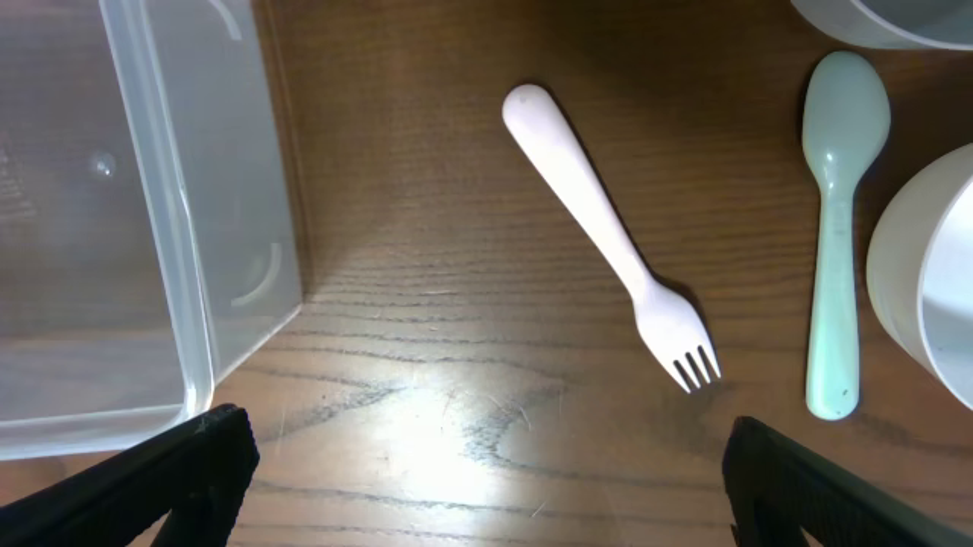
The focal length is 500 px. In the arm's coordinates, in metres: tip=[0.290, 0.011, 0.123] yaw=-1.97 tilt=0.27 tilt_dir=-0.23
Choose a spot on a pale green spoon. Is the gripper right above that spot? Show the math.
Pale green spoon: at (846, 105)
Spot straight below the gripper: (497, 299)
Gap right in the image ≈ 0.140 m
Gap up in the image ≈ 0.086 m
Image right, in the arm's axes = (cos(yaw), sin(yaw)) = (cos(-1.97), sin(-1.97)) = (-0.389, -0.921)
Image up, in the arm's axes = (-sin(yaw), cos(yaw)) = (0.921, -0.389)
Move = gap right × image right + gap up × image up = 0.140 × (-0.389, -0.921) + 0.086 × (0.921, -0.389) = (0.025, -0.162) m
Target = tip + move = (0.290, 0.011) + (0.025, -0.162) = (0.315, -0.151) m
Length of the move = √(0.025² + (-0.162)²) = 0.164 m
Lined up (within 0.02 m)? 0.164 ≥ 0.02, so no
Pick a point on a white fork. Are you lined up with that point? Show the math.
White fork: at (666, 318)
Spot straight below the gripper: (497, 299)
Gap right in the image ≈ 0.076 m
Gap up in the image ≈ -0.005 m
Image right, in the arm's axes = (cos(yaw), sin(yaw)) = (cos(-1.97), sin(-1.97)) = (-0.389, -0.921)
Image up, in the arm's axes = (-sin(yaw), cos(yaw)) = (0.921, -0.389)
Move = gap right × image right + gap up × image up = 0.076 × (-0.389, -0.921) + (-0.005) × (0.921, -0.389) = (-0.034, -0.068) m
Target = tip + move = (0.290, 0.011) + (-0.034, -0.068) = (0.256, -0.057) m
Length of the move = √((-0.034)² + (-0.068)²) = 0.076 m
Lined up (within 0.02 m)? 0.076 ≥ 0.02, so no
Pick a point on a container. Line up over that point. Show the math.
Container: at (149, 283)
Spot straight below the gripper: (497, 299)
Gap right in the image ≈ -0.170 m
Gap up in the image ≈ 0.005 m
Image right, in the arm's axes = (cos(yaw), sin(yaw)) = (cos(-1.97), sin(-1.97)) = (-0.389, -0.921)
Image up, in the arm's axes = (-sin(yaw), cos(yaw)) = (0.921, -0.389)
Move = gap right × image right + gap up × image up = -0.170 × (-0.389, -0.921) + 0.005 × (0.921, -0.389) = (0.071, 0.155) m
Target = tip + move = (0.290, 0.011) + (0.071, 0.155) = (0.361, 0.166) m
Length of the move = √(0.071² + 0.155²) = 0.170 m
Already lined up (within 0.02 m)? 0.170 ≥ 0.02, so no
